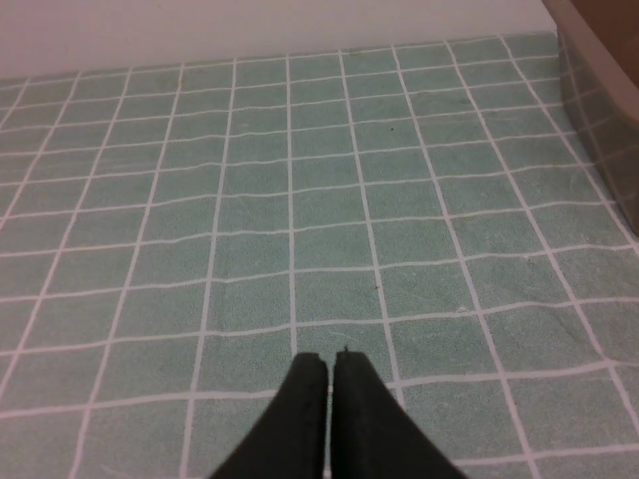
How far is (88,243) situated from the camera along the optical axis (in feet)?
1.196

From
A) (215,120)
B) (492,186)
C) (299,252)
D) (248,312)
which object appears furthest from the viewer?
(215,120)

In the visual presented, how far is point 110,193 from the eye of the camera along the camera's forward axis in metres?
0.402

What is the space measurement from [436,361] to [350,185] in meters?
0.148

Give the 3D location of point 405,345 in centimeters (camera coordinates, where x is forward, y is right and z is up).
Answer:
(29.2, 4.2, -5.2)

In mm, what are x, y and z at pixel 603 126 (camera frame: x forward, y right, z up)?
(342, 160, 64)

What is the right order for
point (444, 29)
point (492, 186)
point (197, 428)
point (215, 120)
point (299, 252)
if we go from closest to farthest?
1. point (197, 428)
2. point (299, 252)
3. point (492, 186)
4. point (215, 120)
5. point (444, 29)

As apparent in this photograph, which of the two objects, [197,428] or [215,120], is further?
[215,120]

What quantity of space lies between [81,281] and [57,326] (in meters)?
0.034

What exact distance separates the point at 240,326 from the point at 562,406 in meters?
0.155

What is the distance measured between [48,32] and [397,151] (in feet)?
1.095

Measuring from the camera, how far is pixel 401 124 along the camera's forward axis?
1.460 ft

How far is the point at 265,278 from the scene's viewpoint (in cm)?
33.2

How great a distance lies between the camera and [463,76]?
0.492m

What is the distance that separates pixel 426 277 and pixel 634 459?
12.8 centimetres

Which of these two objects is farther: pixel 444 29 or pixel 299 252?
pixel 444 29

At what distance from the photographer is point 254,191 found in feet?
1.292

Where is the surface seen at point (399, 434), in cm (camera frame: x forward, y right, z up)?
(8.4, 1.1, -2.7)

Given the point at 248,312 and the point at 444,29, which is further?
the point at 444,29

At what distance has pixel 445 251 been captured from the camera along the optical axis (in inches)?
13.36

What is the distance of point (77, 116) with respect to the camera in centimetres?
48.7

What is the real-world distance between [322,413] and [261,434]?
0.039 feet

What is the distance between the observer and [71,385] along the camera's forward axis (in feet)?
0.936
